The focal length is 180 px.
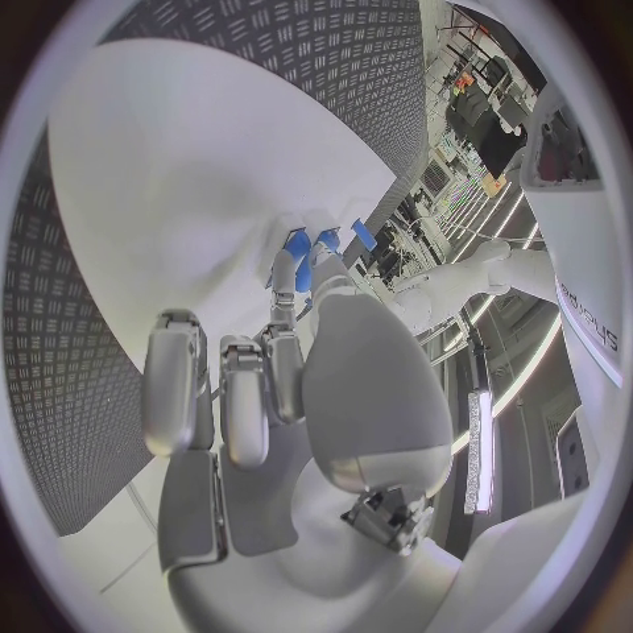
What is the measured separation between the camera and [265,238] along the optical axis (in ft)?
0.408

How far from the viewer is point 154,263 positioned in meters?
0.061

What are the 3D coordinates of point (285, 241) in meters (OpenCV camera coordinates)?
(-0.018, -0.043, 0.124)

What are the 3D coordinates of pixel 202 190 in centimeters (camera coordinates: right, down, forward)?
(-4.6, -4.3, 6.0)

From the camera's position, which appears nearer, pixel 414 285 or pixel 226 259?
pixel 226 259

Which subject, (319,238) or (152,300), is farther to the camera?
(319,238)

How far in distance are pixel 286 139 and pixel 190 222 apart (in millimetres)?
58

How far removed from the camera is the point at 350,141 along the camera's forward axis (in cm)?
11.2

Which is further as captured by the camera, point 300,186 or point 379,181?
point 379,181

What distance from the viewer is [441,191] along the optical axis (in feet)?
6.051

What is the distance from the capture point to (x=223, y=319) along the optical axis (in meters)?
0.157

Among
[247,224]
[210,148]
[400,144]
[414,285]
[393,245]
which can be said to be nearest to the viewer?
[210,148]

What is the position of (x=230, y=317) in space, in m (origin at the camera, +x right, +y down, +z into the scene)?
(-0.079, 0.001, 0.165)

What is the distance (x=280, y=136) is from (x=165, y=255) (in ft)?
0.234

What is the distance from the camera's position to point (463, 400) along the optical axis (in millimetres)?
1983

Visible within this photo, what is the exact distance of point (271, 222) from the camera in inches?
4.55

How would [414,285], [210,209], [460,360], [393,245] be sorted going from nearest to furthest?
[210,209]
[414,285]
[393,245]
[460,360]

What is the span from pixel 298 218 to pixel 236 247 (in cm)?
5.4

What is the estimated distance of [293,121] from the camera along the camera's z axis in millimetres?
69

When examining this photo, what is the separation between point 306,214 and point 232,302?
89mm

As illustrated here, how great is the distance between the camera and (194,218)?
6.6 centimetres

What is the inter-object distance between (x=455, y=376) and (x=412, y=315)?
3.037 metres
